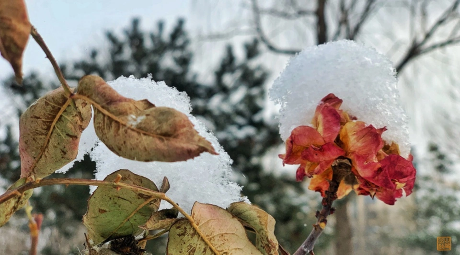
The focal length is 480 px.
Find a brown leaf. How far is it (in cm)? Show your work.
Pixel: (140, 126)
Endpoints: (76, 95), (214, 154)
Span in pixels = sqrt((214 - 76)**2 + (154 - 95)**2) = 150 px
Actual span ~ 4.8 cm
Depth = focal length * actual span / span in pixels = 480 * 4.8 / 150 = 15.4 cm
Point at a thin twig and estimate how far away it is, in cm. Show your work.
Pixel: (51, 60)
Endpoints: (32, 26), (71, 94)
Span in pixels = sqrt((71 - 32)**2 + (94 - 26)**2) = 78 px
Actual span ~ 2.4 cm
Depth = focal length * actual span / span in pixels = 480 * 2.4 / 78 = 14.8 cm
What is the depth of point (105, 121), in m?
0.16
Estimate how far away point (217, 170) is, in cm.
21.6
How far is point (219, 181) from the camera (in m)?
0.22
